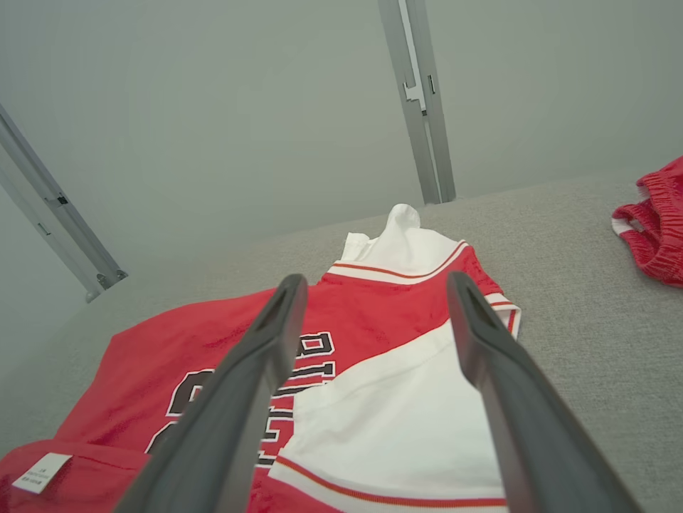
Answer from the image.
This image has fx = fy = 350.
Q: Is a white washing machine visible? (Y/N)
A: N
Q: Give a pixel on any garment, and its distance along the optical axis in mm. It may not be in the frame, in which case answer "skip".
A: x=393, y=412, 228 millimeters
